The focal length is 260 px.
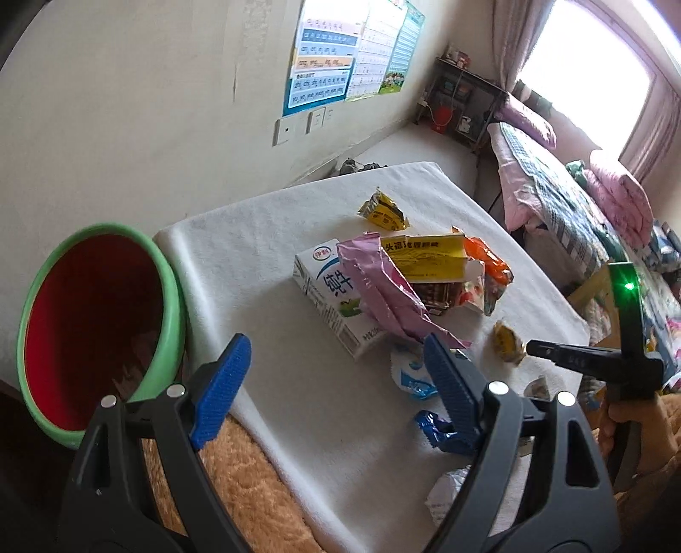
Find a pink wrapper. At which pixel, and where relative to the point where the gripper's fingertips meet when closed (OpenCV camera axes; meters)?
(383, 289), offset (0.035, -0.017, 0.073)

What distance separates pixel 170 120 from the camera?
37.3cm

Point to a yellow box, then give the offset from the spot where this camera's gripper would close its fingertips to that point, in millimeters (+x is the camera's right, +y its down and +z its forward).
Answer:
[425, 255], offset (91, -48, 133)

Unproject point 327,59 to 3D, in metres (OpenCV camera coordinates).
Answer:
(-0.036, -0.675, 0.654)

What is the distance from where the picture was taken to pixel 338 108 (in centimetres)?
92.0

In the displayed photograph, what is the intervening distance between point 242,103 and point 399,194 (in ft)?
1.450

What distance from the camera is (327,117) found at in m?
0.896

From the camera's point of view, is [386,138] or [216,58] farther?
[386,138]

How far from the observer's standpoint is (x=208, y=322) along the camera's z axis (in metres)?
0.203

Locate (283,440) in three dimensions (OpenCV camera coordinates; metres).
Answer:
(-0.045, 0.141, 0.177)

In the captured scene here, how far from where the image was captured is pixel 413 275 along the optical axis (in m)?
0.268

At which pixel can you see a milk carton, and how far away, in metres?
[327, 293], 0.232 metres

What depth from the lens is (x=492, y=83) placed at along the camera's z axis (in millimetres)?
1739

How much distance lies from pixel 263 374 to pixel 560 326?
0.468 metres

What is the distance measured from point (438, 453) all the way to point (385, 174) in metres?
0.442

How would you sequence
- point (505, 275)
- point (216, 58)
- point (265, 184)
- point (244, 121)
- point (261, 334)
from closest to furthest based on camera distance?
point (261, 334)
point (505, 275)
point (216, 58)
point (244, 121)
point (265, 184)

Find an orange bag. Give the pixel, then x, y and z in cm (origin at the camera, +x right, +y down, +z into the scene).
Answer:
(489, 264), at (19.3, -0.4, 29.7)

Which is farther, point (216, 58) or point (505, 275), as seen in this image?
point (216, 58)

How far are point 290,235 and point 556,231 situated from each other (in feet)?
2.021

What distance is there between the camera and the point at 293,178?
966mm

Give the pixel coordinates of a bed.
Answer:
(574, 204)

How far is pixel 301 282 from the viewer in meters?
0.263
